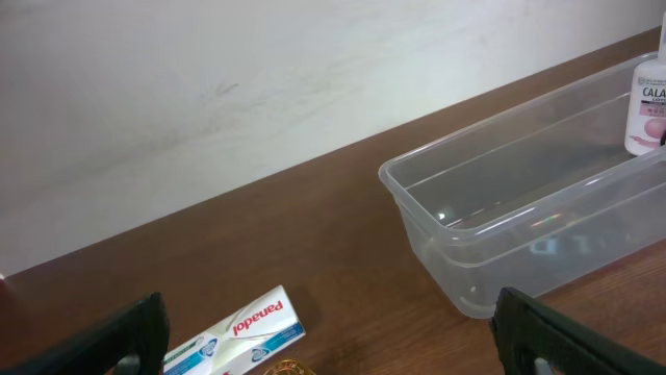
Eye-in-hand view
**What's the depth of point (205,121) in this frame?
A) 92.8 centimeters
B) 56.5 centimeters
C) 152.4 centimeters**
B) 56.5 centimeters

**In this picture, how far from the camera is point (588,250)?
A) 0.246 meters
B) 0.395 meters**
A) 0.246 meters

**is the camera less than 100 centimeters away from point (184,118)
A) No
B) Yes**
B) Yes

